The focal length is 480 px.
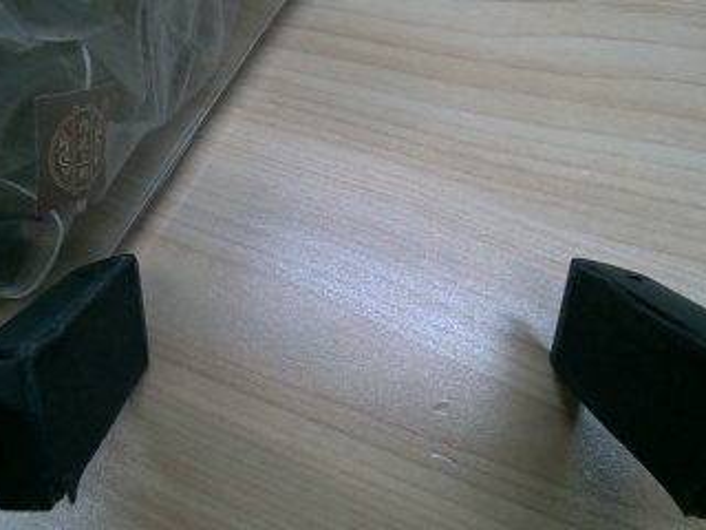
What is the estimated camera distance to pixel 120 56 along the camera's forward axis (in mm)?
82

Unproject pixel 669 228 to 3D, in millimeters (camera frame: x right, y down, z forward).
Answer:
(73, -8, 119)

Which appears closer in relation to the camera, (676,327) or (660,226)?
(676,327)

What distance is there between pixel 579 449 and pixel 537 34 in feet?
0.374

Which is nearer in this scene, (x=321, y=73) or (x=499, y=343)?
(x=499, y=343)

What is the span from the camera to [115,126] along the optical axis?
3.41 inches

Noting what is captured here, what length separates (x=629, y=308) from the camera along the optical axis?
2.98 inches

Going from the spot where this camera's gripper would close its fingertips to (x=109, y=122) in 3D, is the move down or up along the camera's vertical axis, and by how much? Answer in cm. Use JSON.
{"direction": "up", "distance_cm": 3.3}

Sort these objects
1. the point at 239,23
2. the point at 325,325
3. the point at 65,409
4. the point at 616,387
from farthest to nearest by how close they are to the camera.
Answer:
1. the point at 239,23
2. the point at 325,325
3. the point at 616,387
4. the point at 65,409

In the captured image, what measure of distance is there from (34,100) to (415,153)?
0.084 m

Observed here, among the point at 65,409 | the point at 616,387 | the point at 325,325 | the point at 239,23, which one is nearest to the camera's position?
the point at 65,409

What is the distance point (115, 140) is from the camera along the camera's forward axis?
0.088m

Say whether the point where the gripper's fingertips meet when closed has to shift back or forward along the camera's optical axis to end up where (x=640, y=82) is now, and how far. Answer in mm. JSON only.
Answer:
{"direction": "forward", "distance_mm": 26}

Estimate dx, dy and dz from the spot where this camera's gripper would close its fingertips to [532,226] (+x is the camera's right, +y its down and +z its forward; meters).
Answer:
(0.043, -0.015, 0.003)

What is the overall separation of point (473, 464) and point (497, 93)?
9.5 cm

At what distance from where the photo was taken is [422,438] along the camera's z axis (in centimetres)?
9.4

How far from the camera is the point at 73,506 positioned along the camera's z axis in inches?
3.30

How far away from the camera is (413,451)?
0.303ft

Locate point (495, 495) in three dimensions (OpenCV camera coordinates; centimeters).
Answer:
(2.6, 4.2, 9.1)

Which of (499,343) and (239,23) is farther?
(239,23)

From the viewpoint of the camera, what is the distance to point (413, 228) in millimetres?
113

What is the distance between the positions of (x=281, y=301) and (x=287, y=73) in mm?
67

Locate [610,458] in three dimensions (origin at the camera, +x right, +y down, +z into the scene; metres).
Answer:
(0.048, 0.037, 0.095)

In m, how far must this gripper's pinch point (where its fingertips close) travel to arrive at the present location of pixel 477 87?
0.068

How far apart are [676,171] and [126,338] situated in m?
0.132

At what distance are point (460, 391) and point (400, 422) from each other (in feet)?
0.045

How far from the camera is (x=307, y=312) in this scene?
0.336ft
